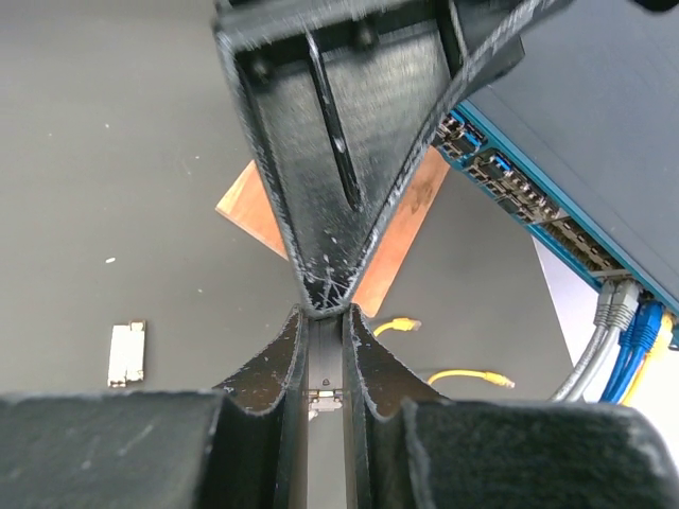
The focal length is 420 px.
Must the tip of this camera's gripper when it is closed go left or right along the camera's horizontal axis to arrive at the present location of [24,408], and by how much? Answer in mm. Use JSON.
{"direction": "left", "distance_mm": 22}

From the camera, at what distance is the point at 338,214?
0.409ft

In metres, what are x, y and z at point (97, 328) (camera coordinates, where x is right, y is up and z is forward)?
(-0.227, -0.066, 0.386)

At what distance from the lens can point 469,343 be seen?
560mm

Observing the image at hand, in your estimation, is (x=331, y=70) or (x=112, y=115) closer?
(x=331, y=70)

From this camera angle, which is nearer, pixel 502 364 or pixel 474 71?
pixel 474 71

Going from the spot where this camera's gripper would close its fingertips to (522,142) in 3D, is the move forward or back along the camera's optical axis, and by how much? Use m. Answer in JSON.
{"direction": "forward", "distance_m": 0.080}

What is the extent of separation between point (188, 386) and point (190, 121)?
0.936ft

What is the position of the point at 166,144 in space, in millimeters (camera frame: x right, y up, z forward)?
(-187, 122, 446)

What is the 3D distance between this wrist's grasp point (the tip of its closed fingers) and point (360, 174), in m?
0.053

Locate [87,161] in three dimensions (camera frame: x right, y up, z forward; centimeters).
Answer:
(-25.1, 9.6, 41.1)

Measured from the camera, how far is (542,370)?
0.607 m

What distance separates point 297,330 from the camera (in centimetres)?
11.4

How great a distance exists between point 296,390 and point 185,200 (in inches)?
15.94

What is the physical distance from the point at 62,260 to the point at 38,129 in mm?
131

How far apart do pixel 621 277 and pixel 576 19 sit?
0.560 ft

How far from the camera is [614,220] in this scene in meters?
0.255

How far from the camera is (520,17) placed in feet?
0.371

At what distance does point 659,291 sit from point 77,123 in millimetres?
518

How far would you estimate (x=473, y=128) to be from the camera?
0.740 feet

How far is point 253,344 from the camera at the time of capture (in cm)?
44.2

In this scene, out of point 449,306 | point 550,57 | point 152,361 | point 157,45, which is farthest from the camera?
point 449,306

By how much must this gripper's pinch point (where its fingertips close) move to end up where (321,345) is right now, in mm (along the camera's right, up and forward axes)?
(-3, -11, 2)

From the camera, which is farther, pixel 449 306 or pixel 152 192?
pixel 449 306

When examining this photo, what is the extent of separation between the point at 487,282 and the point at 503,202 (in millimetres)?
364

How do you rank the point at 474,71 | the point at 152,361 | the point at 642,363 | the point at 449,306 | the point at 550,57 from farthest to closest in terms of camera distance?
the point at 449,306, the point at 152,361, the point at 642,363, the point at 550,57, the point at 474,71

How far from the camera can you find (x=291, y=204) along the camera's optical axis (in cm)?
12.4
